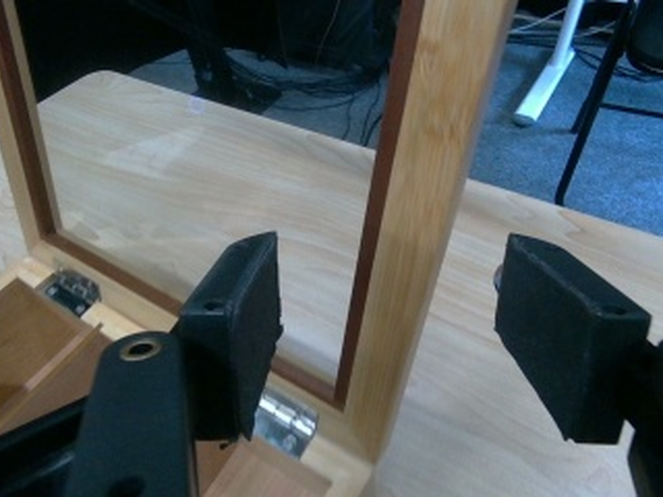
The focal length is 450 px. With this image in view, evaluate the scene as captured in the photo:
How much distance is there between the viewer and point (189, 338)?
0.072m

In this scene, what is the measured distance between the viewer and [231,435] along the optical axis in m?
0.076

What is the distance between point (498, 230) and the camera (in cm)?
33.8

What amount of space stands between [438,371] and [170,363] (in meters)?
0.233

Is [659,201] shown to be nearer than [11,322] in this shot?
No

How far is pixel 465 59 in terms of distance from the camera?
10.9 cm

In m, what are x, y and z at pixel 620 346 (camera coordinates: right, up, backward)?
(0.046, -0.016, -0.069)

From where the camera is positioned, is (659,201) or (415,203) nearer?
(415,203)

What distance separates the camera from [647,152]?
1242 mm

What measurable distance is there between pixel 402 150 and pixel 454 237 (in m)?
0.228

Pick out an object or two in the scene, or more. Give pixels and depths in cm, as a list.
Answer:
- hinge (284, 425): 18.5 cm

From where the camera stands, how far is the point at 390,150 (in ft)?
0.411

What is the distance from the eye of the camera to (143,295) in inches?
8.72

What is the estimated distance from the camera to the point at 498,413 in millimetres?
252

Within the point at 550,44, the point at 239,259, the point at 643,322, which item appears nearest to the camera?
the point at 643,322

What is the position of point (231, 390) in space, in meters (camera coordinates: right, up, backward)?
(-0.016, -0.023, -0.074)

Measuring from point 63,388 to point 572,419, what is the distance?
0.739 ft

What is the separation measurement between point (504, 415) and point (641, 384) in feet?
0.672
